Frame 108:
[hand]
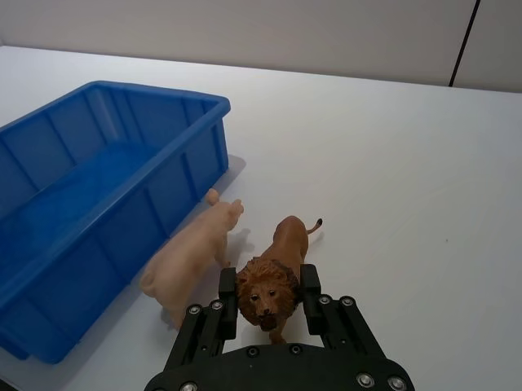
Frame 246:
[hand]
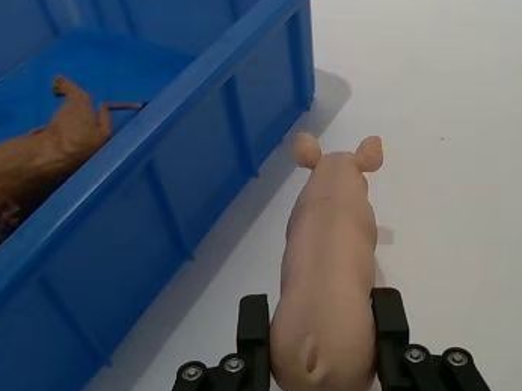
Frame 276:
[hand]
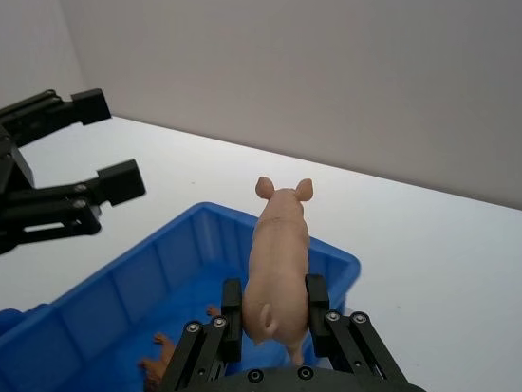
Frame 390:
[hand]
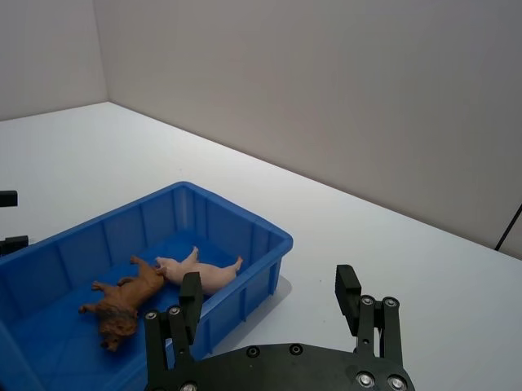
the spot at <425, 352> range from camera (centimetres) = 31.5
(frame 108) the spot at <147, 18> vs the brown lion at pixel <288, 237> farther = spot at <147, 18>
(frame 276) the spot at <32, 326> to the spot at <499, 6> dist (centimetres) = 50.7
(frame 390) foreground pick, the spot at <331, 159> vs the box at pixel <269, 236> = box at pixel <269, 236>
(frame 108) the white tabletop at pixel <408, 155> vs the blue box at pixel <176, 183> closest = blue box
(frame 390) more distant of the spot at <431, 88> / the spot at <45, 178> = spot at <45, 178>
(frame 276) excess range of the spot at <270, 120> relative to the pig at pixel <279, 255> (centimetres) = 44.0
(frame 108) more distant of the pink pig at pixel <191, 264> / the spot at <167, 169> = spot at <167, 169>
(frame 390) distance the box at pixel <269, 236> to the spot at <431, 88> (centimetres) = 30.5
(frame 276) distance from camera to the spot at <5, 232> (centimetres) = 16.7
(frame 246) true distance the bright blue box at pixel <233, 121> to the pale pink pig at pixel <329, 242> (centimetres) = 7.5
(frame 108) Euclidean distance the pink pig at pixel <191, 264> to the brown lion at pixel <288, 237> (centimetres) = 6.0
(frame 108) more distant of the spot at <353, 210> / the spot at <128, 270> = spot at <353, 210>
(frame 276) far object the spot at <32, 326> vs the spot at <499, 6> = spot at <499, 6>
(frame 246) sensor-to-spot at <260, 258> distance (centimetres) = 23.3
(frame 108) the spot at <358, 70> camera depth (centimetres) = 48.2
